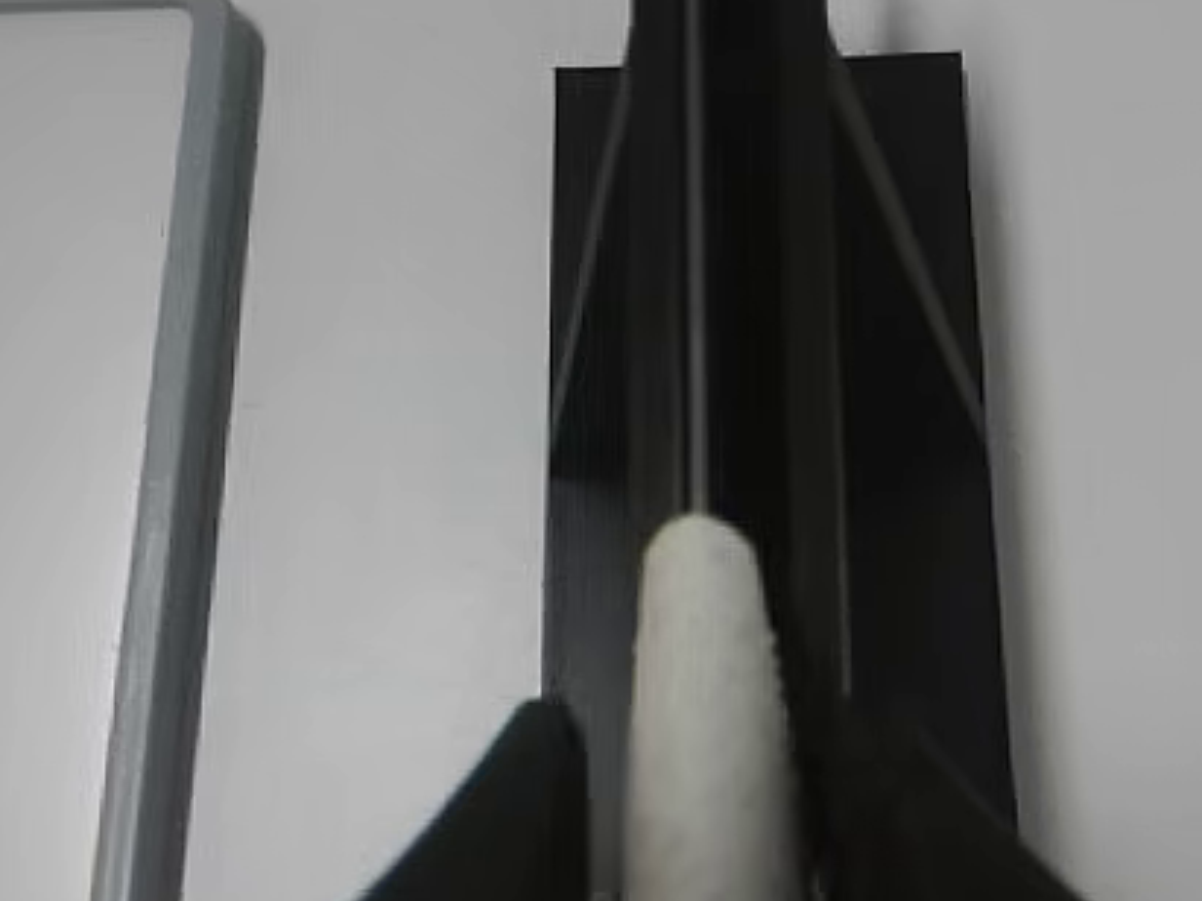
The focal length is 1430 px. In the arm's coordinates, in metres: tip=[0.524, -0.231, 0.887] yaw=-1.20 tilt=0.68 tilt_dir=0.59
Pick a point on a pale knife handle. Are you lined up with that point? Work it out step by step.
Pale knife handle: at (720, 861)
Going straight down, the gripper lands at: (716, 810)
Gap right in the image ≈ 0.004 m
Gap up in the image ≈ -0.004 m
Image right, in the arm's axes = (cos(yaw), sin(yaw)) = (cos(-1.20), sin(-1.20)) = (0.362, -0.932)
Image up, in the arm's axes = (-sin(yaw), cos(yaw)) = (0.932, 0.362)
Move = gap right * image right + gap up * image up = 0.004 * (0.362, -0.932) + (-0.004) * (0.932, 0.362) = (-0.002, -0.005) m
Target = tip + move = (0.524, -0.231) + (-0.002, -0.005) = (0.522, -0.236) m
Length of the move = sqrt((-0.002)^2 + (-0.005)^2) = 0.005 m
Lined up (within 0.02 m)? 0.005 < 0.02, so yes
